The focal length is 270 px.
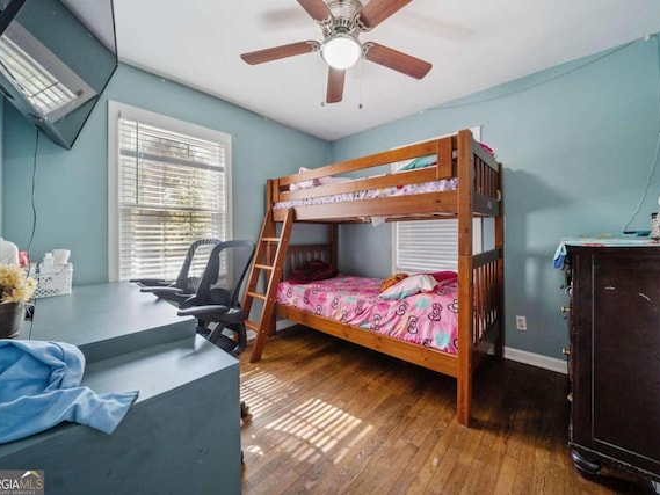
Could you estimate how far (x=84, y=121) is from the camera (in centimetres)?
191

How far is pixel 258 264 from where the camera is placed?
2984 mm

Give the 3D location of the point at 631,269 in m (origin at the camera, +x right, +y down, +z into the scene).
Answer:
(1.23, 0.09, 1.06)

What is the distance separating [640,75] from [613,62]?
215mm

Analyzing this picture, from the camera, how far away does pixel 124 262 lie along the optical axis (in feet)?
7.59

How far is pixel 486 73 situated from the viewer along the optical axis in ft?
7.46

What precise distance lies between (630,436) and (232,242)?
2.16m

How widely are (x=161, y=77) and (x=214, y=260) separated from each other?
6.25 feet

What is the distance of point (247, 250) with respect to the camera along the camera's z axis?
1916 mm

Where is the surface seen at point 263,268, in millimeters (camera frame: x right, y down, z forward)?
(-672, 214, 2831)

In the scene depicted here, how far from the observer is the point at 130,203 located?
233 cm

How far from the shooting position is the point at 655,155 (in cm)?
180

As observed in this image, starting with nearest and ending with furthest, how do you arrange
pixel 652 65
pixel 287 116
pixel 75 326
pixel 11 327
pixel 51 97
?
1. pixel 11 327
2. pixel 75 326
3. pixel 51 97
4. pixel 652 65
5. pixel 287 116

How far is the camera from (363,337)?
2.20 meters

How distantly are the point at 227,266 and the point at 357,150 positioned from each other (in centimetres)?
220

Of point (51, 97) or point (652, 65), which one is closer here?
point (51, 97)

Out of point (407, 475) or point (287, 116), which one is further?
point (287, 116)

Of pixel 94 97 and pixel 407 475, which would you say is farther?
pixel 94 97

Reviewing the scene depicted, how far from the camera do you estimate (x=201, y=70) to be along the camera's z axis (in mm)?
2330

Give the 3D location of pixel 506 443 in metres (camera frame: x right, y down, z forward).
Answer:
(0.98, 1.08, 1.46)

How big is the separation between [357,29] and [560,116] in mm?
1861

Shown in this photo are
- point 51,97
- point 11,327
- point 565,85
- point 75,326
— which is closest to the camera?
point 11,327

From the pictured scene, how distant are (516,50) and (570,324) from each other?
79.2 inches
